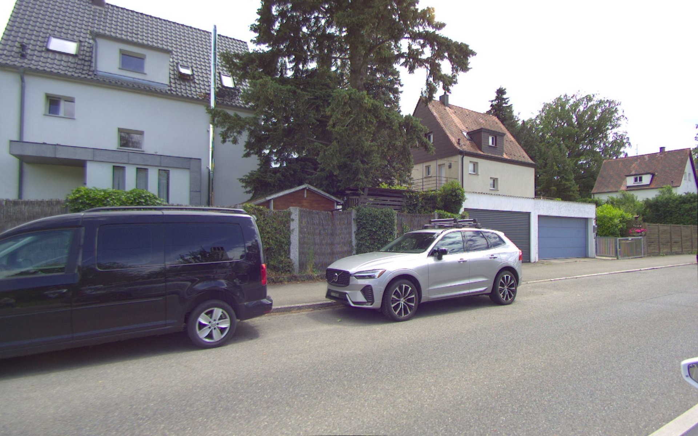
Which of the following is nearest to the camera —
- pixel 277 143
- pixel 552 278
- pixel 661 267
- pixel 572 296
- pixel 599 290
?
pixel 572 296

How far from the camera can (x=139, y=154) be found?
13.3 m

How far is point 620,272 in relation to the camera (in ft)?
43.7

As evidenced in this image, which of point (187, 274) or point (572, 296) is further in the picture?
point (572, 296)

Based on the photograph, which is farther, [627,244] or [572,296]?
[627,244]

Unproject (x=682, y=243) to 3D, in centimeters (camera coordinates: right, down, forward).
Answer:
(2351, 157, 2540)

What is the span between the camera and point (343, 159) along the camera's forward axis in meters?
13.1

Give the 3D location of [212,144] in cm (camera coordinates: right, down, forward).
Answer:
(-642, -338, 1651)

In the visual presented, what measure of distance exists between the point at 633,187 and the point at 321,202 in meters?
51.1

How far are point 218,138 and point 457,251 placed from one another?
10.8m

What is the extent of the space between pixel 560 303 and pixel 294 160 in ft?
41.0

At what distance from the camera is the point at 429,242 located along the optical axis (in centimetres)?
697

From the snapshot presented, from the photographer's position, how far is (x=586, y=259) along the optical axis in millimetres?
17472

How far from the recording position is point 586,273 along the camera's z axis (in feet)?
42.9

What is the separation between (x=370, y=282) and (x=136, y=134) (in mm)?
14059

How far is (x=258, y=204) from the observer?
977 centimetres

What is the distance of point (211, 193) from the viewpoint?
16.4 m

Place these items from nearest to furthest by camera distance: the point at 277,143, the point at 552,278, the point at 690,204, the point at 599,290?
the point at 599,290 → the point at 552,278 → the point at 277,143 → the point at 690,204

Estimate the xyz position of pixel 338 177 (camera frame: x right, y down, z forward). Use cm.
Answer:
(-53, -166, 1433)

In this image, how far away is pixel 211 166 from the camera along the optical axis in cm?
1642

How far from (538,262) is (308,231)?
10.7 metres

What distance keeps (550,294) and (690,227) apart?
2668cm
